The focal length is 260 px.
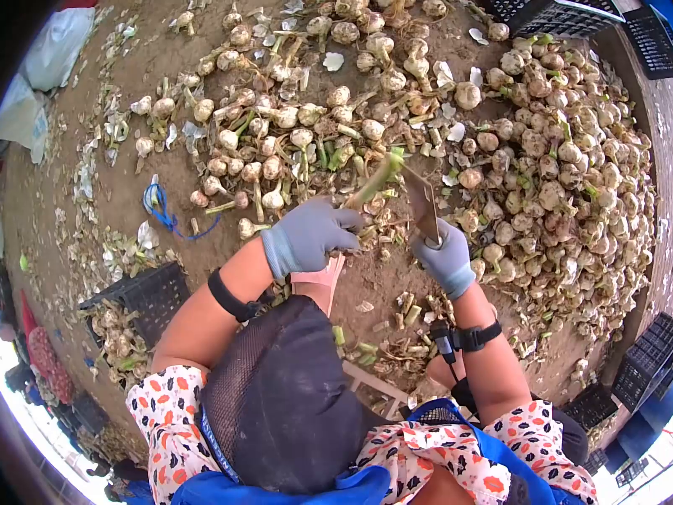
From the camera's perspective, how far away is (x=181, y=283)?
60.1cm

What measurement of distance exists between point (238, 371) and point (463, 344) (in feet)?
1.031

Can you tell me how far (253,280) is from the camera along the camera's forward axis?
12.13 inches

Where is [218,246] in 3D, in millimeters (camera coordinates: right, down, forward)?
(-299, -16, 604)

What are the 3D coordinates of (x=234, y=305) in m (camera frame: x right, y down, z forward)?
(-0.133, 0.067, 0.313)

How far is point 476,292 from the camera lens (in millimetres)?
338

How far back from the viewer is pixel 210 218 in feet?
1.903

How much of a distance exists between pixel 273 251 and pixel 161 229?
0.484 m

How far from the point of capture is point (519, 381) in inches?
10.91

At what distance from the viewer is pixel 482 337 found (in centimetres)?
31.5

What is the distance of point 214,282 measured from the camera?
0.308m

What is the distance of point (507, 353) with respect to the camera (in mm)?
295

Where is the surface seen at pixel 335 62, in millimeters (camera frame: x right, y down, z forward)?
(-15, -405, 444)

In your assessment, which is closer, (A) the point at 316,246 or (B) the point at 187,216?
(A) the point at 316,246

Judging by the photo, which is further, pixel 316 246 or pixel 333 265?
pixel 333 265

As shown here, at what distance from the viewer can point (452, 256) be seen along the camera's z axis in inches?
13.36

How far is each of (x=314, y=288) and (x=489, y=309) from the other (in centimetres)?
32.6

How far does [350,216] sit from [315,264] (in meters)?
0.076

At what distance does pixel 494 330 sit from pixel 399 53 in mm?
573

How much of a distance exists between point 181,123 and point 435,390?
3.443ft
